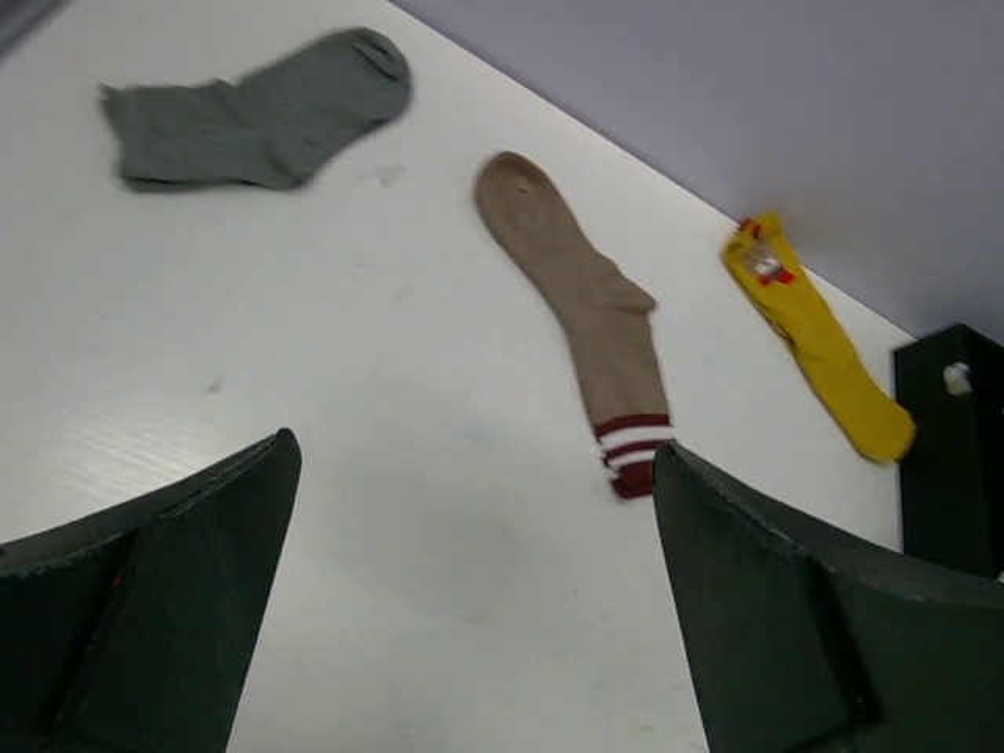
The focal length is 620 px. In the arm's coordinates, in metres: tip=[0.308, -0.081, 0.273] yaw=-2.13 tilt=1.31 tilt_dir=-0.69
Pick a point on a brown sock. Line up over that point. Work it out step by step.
Brown sock: at (601, 309)
Going straight down, the gripper lands at: (300, 561)
Gap right in the image: about 0.214 m
Gap up in the image: about 0.216 m
Image right, in the arm's axes = (cos(yaw), sin(yaw)) = (cos(-2.13), sin(-2.13)) = (-0.531, -0.848)
Image up, in the arm's axes = (-sin(yaw), cos(yaw)) = (0.848, -0.531)
Move = gap right * image right + gap up * image up = 0.214 * (-0.531, -0.848) + 0.216 * (0.848, -0.531) = (0.070, -0.296) m
Goal = tip + move = (0.308, -0.081) + (0.070, -0.296) = (0.378, -0.377) m
Length of the move = sqrt(0.070^2 + (-0.296)^2) = 0.304 m
Already lined up (within 0.02 m)? 0.304 >= 0.02, so no
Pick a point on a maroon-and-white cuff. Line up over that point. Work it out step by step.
Maroon-and-white cuff: at (629, 440)
Going straight down, the gripper lands at: (300, 561)
Gap right in the image: about 0.235 m
Gap up in the image: about 0.105 m
Image right, in the arm's axes = (cos(yaw), sin(yaw)) = (cos(-2.13), sin(-2.13)) = (-0.531, -0.848)
Image up, in the arm's axes = (-sin(yaw), cos(yaw)) = (0.848, -0.531)
Move = gap right * image right + gap up * image up = 0.235 * (-0.531, -0.848) + 0.105 * (0.848, -0.531) = (-0.036, -0.255) m
Goal = tip + move = (0.308, -0.081) + (-0.036, -0.255) = (0.272, -0.336) m
Length of the move = sqrt((-0.036)^2 + (-0.255)^2) = 0.258 m
Already lined up (within 0.02 m)? 0.258 >= 0.02, so no
